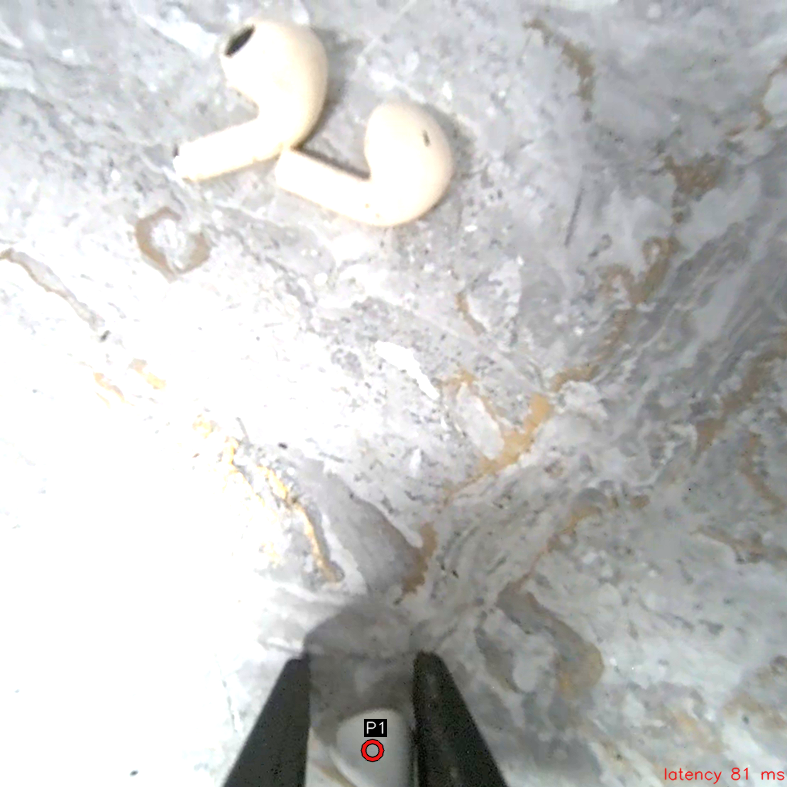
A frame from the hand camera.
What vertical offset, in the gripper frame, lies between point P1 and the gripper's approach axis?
0.009 m down.
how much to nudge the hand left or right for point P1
0.003 m to the right.
